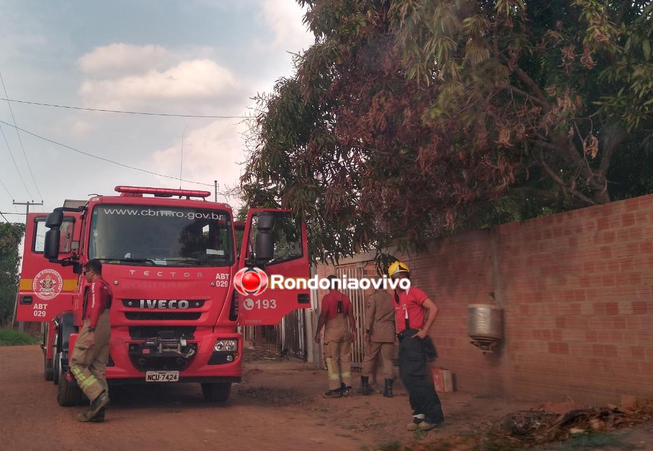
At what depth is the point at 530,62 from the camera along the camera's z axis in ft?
30.1

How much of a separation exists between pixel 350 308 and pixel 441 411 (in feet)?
12.2

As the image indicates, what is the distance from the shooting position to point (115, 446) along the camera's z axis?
6586mm

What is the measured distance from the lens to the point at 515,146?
27.2 feet

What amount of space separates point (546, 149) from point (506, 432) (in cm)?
389

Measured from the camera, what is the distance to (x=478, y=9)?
805 centimetres

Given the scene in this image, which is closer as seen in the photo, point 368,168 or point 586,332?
point 586,332

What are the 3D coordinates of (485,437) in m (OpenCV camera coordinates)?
(1.58, 2.11, 6.65)

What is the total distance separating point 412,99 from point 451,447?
4328 millimetres

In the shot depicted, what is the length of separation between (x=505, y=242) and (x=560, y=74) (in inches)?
95.8

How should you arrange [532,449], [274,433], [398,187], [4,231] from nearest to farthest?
1. [532,449]
2. [274,433]
3. [398,187]
4. [4,231]

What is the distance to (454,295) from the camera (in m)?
10.5

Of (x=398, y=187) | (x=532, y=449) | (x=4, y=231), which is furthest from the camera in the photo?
(x=4, y=231)

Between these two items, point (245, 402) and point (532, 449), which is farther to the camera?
point (245, 402)

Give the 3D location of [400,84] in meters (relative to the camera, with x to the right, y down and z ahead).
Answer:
(0.99, -1.88, 8.91)

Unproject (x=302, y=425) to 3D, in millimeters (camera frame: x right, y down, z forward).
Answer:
(-300, 2512, 8391)

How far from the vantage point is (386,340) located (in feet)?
34.7

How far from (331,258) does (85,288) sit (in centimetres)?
425

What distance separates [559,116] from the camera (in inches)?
301

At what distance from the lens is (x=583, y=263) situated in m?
7.81

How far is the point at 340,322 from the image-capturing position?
1091 centimetres

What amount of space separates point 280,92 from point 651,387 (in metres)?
6.49
